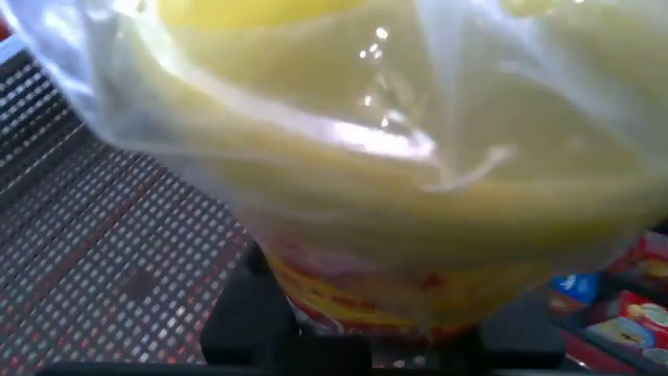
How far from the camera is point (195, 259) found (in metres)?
0.366

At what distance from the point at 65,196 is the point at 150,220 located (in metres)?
0.083

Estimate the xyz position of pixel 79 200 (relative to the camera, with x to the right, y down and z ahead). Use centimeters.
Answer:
(-24.6, 0.5, 33.9)

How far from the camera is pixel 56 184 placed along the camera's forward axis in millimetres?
343

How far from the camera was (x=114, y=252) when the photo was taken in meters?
0.342

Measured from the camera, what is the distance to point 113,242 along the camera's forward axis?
340mm

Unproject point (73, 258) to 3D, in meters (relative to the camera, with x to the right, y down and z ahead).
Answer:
(-0.251, 0.062, 0.338)

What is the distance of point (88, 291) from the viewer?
1.132ft

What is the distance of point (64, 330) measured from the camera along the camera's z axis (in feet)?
1.133

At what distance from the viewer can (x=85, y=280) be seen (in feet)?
1.124

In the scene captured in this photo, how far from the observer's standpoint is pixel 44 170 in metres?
0.346

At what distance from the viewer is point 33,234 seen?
0.332m

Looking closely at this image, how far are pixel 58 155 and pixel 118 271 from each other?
0.135 meters

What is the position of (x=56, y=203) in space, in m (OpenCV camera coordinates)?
(-0.267, 0.008, 0.337)
